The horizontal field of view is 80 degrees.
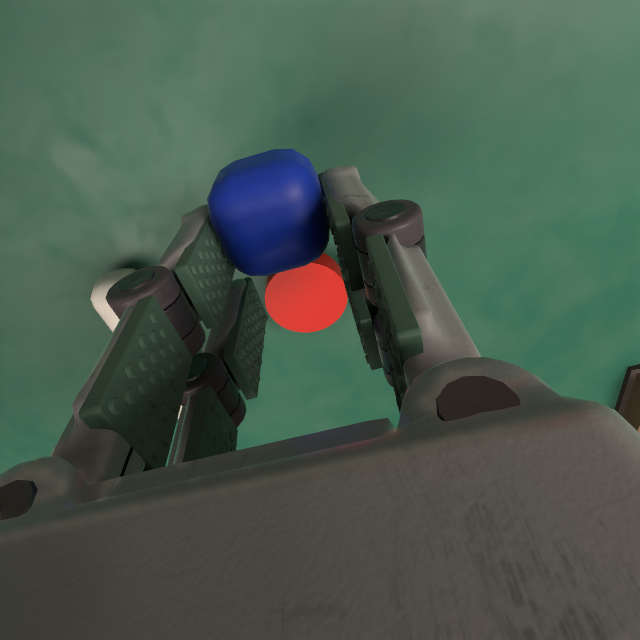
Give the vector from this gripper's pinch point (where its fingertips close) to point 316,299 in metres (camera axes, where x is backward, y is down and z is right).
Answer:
(-0.083, 0.003, 0.008)

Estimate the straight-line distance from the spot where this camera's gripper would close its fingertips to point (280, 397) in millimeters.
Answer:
167

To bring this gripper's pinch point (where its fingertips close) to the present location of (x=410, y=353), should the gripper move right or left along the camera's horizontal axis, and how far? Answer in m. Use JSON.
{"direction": "right", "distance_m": 0.023}

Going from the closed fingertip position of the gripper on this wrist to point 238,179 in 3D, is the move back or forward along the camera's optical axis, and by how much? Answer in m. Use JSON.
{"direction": "back", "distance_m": 0.023}

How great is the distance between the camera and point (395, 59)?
16.1 centimetres

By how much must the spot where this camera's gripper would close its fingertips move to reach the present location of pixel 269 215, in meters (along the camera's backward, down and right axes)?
(0.022, -0.014, -0.004)

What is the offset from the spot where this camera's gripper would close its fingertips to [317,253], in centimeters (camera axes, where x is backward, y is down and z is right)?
(1.1, -0.6, 0.9)

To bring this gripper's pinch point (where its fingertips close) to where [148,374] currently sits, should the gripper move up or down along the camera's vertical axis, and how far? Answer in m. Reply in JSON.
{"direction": "down", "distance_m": 0.025}

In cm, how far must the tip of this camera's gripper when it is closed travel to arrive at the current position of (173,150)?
9.9

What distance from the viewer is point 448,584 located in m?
0.026

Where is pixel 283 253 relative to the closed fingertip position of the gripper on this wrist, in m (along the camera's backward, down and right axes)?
(0.015, -0.005, -0.001)

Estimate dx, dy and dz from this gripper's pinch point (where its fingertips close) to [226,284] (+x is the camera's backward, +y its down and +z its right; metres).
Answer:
(0.010, 0.004, -0.019)

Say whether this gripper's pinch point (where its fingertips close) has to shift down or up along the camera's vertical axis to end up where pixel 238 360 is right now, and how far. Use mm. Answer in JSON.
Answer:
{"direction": "down", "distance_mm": 27}

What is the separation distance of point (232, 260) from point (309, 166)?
0.036 metres

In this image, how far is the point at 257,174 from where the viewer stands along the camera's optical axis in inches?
4.11

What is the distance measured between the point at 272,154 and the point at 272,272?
3.5cm

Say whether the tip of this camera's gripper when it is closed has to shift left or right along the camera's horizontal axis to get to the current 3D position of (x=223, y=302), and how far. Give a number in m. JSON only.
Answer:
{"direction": "left", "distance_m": 0.018}

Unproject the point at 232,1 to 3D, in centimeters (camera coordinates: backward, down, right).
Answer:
(-14.7, -12.3, -3.4)

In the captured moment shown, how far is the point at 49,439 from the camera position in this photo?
288 mm

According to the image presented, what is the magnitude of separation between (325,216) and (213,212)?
0.108ft
